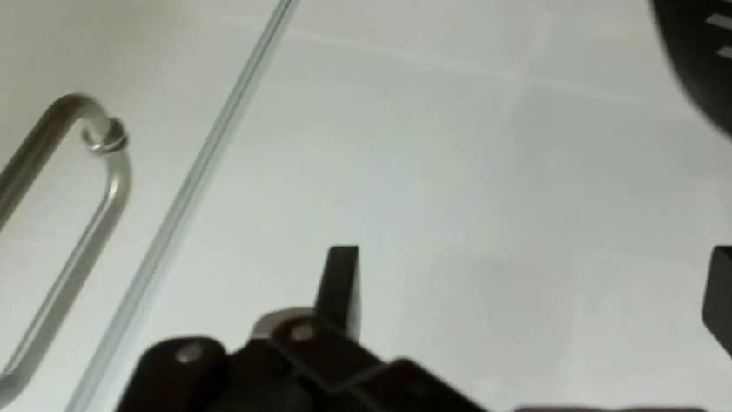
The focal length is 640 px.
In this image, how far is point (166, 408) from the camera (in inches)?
3.84

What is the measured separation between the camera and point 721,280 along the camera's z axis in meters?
0.148

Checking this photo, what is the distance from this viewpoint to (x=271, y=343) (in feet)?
0.373

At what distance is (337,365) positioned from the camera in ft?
0.351

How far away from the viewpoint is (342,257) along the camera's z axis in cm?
14.9

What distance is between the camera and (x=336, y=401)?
0.320 ft
